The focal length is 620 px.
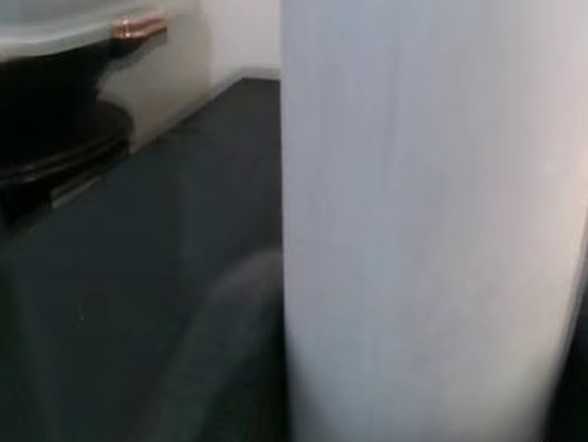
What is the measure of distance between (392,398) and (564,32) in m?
0.040

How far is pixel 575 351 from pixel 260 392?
0.034 m

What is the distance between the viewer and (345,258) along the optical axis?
0.062 metres

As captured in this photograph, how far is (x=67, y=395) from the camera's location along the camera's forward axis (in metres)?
0.264

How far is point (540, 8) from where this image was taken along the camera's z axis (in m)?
0.051

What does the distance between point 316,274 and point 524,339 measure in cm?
2.3

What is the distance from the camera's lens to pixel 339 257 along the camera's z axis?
0.062 meters

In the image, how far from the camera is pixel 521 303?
0.060 meters

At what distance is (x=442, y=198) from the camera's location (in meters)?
0.056

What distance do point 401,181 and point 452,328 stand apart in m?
0.016

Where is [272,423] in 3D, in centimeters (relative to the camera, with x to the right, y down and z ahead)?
(-0.2, 2.3, 7.0)

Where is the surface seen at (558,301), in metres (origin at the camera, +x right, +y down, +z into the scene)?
(0.027, 0.008, 0.062)

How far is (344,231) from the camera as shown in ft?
0.199

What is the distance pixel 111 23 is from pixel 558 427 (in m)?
0.631

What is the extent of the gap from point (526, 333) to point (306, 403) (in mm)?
26

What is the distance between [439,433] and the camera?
6.6 cm

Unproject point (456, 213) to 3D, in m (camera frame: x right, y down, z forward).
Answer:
(0.015, -0.001, 0.056)

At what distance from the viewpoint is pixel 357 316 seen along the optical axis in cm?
6.3
